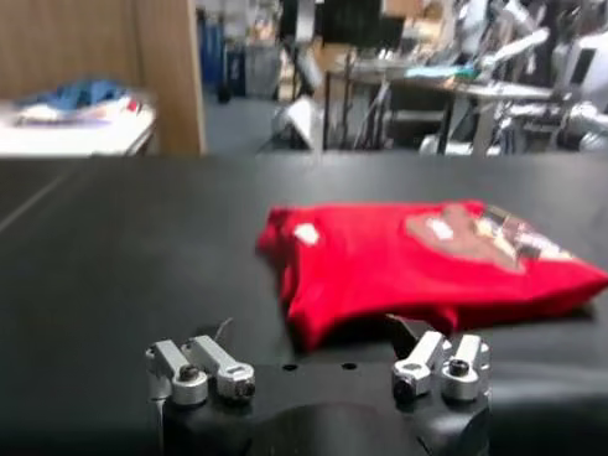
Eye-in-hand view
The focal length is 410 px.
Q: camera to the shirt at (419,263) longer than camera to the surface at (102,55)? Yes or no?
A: No.
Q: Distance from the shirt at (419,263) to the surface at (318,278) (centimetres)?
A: Somewhere around 9.4 centimetres.
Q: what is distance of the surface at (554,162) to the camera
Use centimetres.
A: I'd estimate 76.8 centimetres.
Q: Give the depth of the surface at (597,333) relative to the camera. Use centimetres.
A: That's 33.5 centimetres.
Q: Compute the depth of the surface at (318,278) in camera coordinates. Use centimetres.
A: It's 34.6 centimetres away.
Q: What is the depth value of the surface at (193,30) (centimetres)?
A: The camera is 100.2 centimetres from the surface at (193,30).
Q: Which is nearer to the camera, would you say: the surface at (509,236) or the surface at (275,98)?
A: the surface at (509,236)
